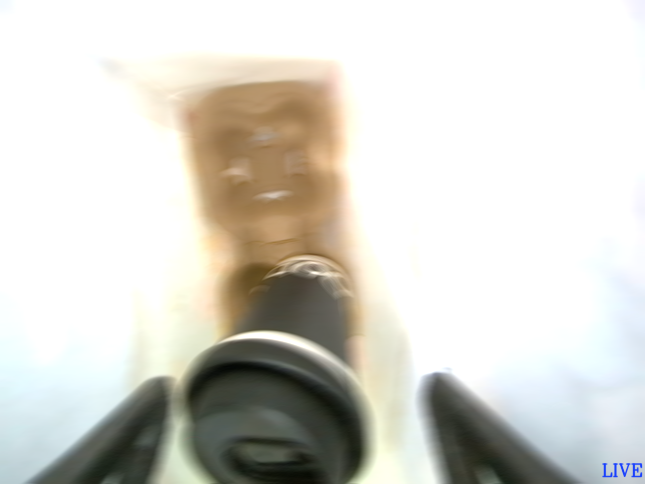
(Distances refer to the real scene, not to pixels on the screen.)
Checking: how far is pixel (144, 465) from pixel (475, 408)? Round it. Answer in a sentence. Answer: The 3D distance between pixel (144, 465) and pixel (475, 408) comes to 4 inches.
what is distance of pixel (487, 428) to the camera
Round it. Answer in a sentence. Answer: Judging by eye, pixel (487, 428) is 3 inches from the camera.
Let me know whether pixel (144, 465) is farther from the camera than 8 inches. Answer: No
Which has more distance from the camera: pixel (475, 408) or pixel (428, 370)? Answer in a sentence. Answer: Of pixel (428, 370) and pixel (475, 408), the more distant from the viewpoint is pixel (428, 370).
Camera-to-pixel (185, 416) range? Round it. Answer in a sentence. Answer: The scene depth at pixel (185, 416) is 5 inches.
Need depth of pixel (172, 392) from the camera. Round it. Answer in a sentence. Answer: Pixel (172, 392) appears at a camera distance of 4 inches.
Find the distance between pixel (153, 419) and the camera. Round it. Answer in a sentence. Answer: The estimated depth of pixel (153, 419) from the camera is 3 inches.
